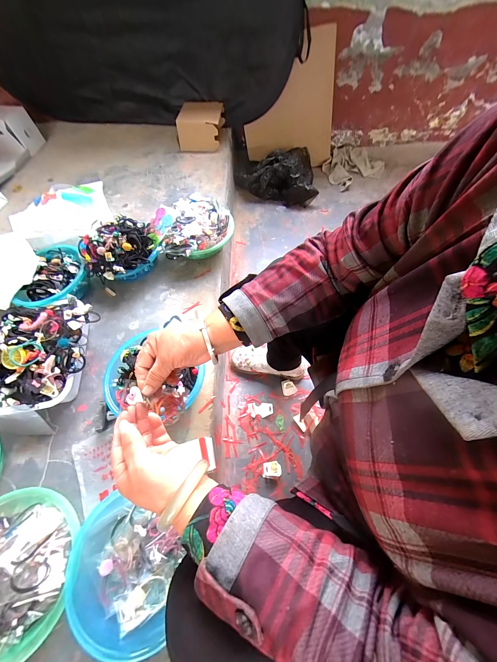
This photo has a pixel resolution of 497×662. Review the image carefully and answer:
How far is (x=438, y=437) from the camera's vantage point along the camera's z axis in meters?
0.165

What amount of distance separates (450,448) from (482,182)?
0.589 ft

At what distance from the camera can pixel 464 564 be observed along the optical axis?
14.8 cm

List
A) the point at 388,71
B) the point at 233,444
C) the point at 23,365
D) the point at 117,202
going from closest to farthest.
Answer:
the point at 23,365 < the point at 233,444 < the point at 117,202 < the point at 388,71

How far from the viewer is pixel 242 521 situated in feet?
0.789

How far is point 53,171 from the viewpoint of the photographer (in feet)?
3.818

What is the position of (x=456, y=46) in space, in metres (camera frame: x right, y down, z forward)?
(0.909, -1.244, 1.089)

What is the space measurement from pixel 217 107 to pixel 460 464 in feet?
5.010

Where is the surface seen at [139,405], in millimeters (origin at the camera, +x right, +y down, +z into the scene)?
(-142, 98, 326)

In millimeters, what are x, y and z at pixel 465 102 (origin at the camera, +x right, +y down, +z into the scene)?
(1090, -1151, 1251)

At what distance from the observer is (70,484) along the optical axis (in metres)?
0.535

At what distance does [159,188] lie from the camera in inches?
41.53

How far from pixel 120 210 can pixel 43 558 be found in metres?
1.057

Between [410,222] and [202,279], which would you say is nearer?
[410,222]

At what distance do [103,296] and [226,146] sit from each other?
94.4cm

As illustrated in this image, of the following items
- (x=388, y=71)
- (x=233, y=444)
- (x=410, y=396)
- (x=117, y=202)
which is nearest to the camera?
(x=410, y=396)

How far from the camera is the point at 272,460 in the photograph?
2.306ft

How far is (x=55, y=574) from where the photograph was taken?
419 mm

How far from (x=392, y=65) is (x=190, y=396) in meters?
1.649

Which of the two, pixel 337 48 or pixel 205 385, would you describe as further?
pixel 337 48

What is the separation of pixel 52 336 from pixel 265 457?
2.068 ft

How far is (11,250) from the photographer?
2.431 feet

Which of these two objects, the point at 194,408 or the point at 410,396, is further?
the point at 194,408
